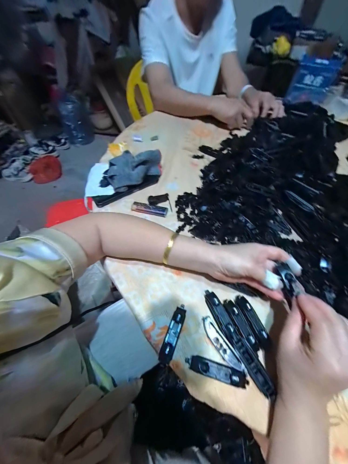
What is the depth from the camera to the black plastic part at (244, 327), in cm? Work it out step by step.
Edges: (226, 300), (257, 355)
Physical span across the line of sight ~ 9.3 cm
Span in pixels = sqrt((257 - 226)**2 + (355 - 300)**2) = 63 px
Focal length ~ 180 px
Distance = focal length * physical span / span in pixels = 180 * 9.3 / 63 = 26.6 cm
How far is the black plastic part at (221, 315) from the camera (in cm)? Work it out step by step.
Edges: (206, 290), (236, 344)
Physical span across the line of sight ~ 9.3 cm
Span in pixels = sqrt((236 - 206)**2 + (344 - 290)**2) = 62 px
Distance = focal length * physical span / span in pixels = 180 * 9.3 / 62 = 27.0 cm
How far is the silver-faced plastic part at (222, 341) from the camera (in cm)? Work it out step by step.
Edges: (205, 317), (245, 373)
Physical span across the line of sight ~ 9.8 cm
Span in pixels = sqrt((245 - 205)**2 + (373 - 317)**2) = 69 px
Distance = focal length * physical span / span in pixels = 180 * 9.8 / 69 = 25.6 cm
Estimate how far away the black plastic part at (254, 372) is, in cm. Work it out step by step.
Edges: (238, 340), (272, 399)
Physical span across the line of sight ~ 8.9 cm
Span in pixels = sqrt((272 - 238)**2 + (399 - 340)**2) = 68 px
Distance = focal length * physical span / span in pixels = 180 * 8.9 / 68 = 23.6 cm
